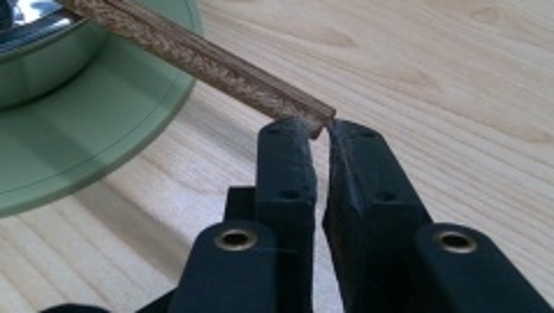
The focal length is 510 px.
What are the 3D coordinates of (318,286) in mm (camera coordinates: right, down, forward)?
(11, 35, 135)

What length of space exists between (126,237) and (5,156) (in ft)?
0.158

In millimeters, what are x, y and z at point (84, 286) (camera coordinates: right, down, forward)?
(-53, 36, 139)

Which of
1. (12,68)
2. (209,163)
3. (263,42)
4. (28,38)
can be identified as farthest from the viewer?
(263,42)

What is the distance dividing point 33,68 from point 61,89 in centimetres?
2.7

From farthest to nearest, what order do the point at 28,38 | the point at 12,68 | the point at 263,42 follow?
1. the point at 263,42
2. the point at 12,68
3. the point at 28,38

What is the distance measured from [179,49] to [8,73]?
0.210 ft

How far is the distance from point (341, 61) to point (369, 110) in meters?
0.027

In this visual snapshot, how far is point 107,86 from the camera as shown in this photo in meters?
0.178

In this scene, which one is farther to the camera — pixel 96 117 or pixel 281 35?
pixel 281 35

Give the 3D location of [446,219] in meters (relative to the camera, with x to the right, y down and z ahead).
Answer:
(0.053, 0.020, 0.160)

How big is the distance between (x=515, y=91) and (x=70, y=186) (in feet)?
0.551

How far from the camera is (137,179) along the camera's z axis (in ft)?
0.528

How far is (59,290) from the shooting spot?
0.138 meters

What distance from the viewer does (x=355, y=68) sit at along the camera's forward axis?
20.1 centimetres

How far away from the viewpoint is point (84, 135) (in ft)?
0.541

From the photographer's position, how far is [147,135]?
0.550 feet

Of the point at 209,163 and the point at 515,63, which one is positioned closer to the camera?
the point at 209,163

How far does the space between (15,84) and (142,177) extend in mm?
47

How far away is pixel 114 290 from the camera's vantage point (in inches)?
5.46

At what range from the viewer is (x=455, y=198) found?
16.6 cm

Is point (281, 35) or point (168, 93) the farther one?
point (281, 35)

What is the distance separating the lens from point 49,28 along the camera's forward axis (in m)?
0.111
